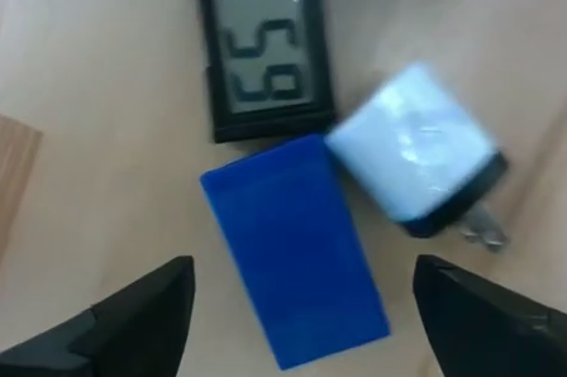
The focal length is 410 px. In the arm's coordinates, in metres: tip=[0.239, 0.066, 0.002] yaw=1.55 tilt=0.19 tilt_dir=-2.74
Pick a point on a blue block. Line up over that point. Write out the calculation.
Blue block: pixel (298, 249)
Going straight down, the gripper lands at: (307, 269)
Error right in the picture ~ -0.003 m
Error up in the picture ~ 0.006 m
Picture right, in the arm's axes = (cos(yaw), sin(yaw)) = (cos(1.55), sin(1.55)) = (0.021, 1.000)
Picture up, in the arm's axes = (-sin(yaw), cos(yaw)) = (-1.000, 0.021)
Move = error right * picture right + error up * picture up = -0.003 * (0.021, 1.000) + 0.006 * (-1.000, 0.021) = (-0.006, -0.003) m
Goal = tip + move = (0.239, 0.066) + (-0.006, -0.003) = (0.233, 0.063) m
Distance to move = sqrt((-0.006)**2 + (-0.003)**2) = 0.007 m
Lined up already (within 0.02 m)? 0.007 < 0.02, so yes
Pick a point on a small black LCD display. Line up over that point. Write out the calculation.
Small black LCD display: pixel (268, 55)
Going straight down, the gripper lands at: (307, 269)
Error right in the picture ~ -0.011 m
Error up in the picture ~ 0.057 m
Picture right, in the arm's axes = (cos(yaw), sin(yaw)) = (cos(1.55), sin(1.55)) = (0.021, 1.000)
Picture up, in the arm's axes = (-sin(yaw), cos(yaw)) = (-1.000, 0.021)
Move = error right * picture right + error up * picture up = -0.011 * (0.021, 1.000) + 0.057 * (-1.000, 0.021) = (-0.057, -0.010) m
Goal = tip + move = (0.239, 0.066) + (-0.057, -0.010) = (0.182, 0.056) m
Distance to move = sqrt((-0.057)**2 + (-0.010)**2) = 0.058 m
Lined up already (within 0.02 m)? 0.058 >= 0.02, so no
